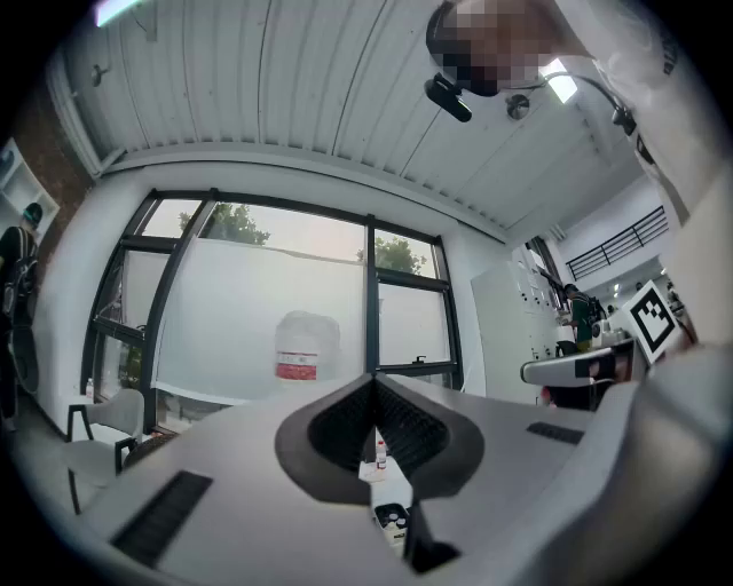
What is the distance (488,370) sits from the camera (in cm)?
119.3

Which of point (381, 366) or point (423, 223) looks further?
point (423, 223)

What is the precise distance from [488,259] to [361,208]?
1.59 m

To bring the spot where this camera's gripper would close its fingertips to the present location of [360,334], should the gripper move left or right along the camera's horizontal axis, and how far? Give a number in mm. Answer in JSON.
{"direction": "left", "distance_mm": 83}

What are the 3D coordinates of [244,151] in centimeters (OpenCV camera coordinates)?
(-109.3, -124.1, 105.8)

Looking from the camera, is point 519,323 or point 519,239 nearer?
point 519,323

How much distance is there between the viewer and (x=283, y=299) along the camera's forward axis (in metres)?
1.24

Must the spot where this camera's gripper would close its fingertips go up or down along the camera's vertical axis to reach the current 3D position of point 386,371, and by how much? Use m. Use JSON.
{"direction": "down", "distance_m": 0.546}

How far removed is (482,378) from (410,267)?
126.4 cm

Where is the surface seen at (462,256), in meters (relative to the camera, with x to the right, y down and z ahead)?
(0.978, -0.384, 1.684)

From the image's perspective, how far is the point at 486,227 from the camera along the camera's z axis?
1910mm

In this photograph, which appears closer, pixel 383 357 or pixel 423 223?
pixel 383 357

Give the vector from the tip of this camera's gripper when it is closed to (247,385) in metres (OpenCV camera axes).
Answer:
(-0.837, 0.576, 0.845)

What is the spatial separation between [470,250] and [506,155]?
109.8 cm

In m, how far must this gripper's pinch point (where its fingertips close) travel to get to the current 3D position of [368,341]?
1.19

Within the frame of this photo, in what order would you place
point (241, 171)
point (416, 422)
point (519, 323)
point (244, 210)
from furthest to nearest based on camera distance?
point (244, 210), point (241, 171), point (519, 323), point (416, 422)

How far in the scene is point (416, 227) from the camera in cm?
188.1

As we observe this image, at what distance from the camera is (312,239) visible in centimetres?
150.5

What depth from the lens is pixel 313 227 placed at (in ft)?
5.11

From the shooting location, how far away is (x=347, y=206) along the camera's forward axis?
5.357ft

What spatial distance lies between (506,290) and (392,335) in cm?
101.6

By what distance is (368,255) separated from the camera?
5.001 ft

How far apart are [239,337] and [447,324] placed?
1.80 meters

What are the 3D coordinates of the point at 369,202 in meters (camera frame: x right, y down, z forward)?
(-0.003, -0.907, 1.597)

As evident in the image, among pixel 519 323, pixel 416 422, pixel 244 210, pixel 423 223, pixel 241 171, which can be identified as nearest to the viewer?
pixel 416 422

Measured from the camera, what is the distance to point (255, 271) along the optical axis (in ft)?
4.04

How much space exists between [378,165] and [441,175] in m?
0.67
